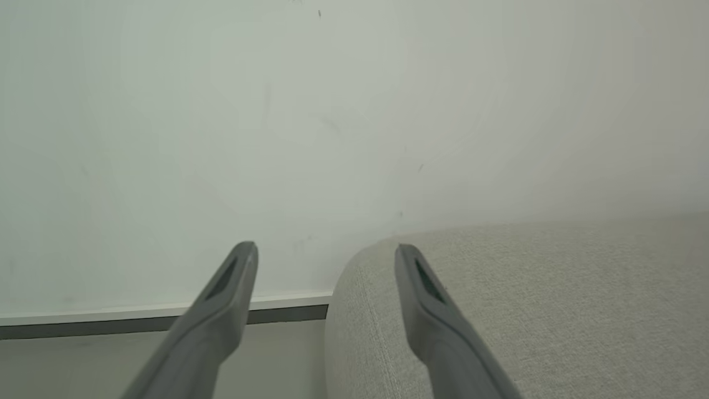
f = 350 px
distance camera the surface at (654,293)
Reply in plain English. Looks like 0.299 metres.
What's the camera's distance to the surface at (379,215)? Reply in plain English. I'd say 0.688 metres.
What distance is there between the surface at (26,119) and the surface at (320,13)? Reply in plain English. The distance is about 0.492 metres.
camera to the surface at (609,245) distance pls
Reply in plain English. About 0.374 metres.
How far from the surface at (379,215) is the surface at (77,27)? Reply in plain English. I'd say 0.567 metres.
From where this photo was taken, how far away is the surface at (382,140)? Reply in plain English. 0.628 metres.
The surface at (26,119) closer than 0.29 metres to the lens? Return a boolean. false
